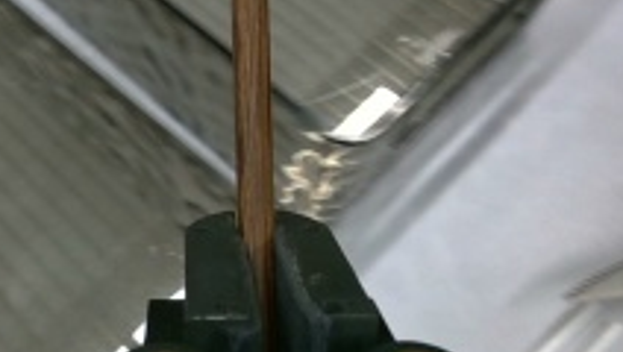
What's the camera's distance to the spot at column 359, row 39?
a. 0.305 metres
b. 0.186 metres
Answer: a
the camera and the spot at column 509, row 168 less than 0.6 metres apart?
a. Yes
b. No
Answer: a
